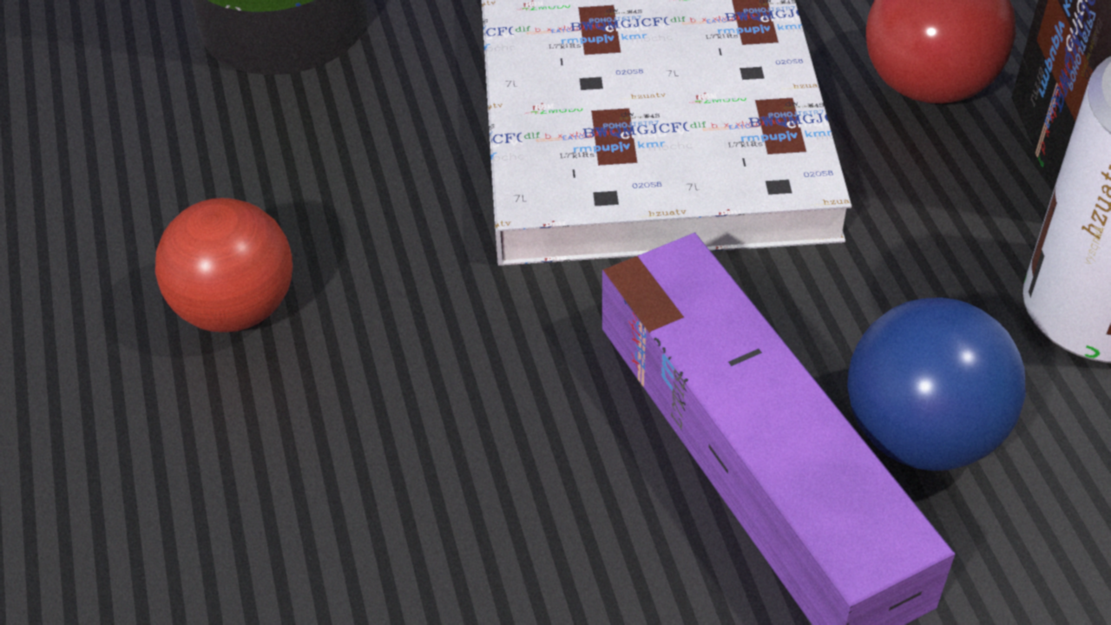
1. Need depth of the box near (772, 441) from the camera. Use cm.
Roughly 55.9cm
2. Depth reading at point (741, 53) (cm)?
Roughly 72.8cm
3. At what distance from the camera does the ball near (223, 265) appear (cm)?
Roughly 61.1cm
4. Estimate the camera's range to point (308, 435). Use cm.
Roughly 61.5cm
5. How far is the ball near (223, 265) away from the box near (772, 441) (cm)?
Roughly 23.1cm
